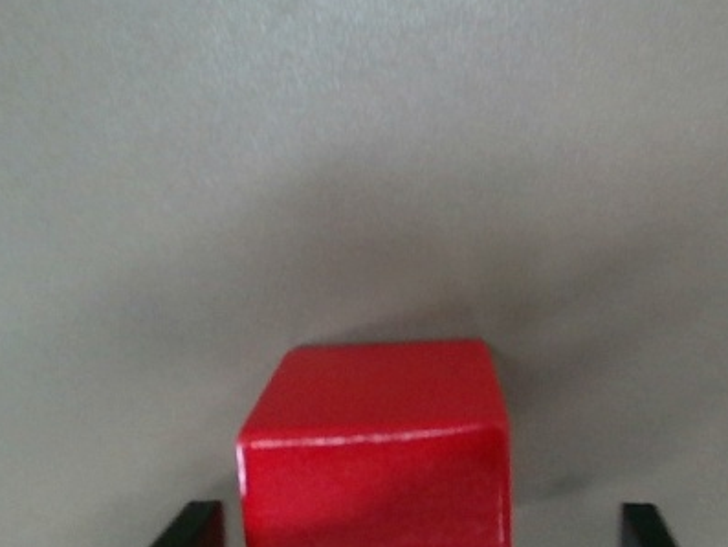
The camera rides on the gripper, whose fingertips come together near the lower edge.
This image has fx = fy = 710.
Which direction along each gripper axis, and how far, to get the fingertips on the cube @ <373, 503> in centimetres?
Left by 0.6 centimeters / up by 2.2 centimeters / back by 3.8 centimeters
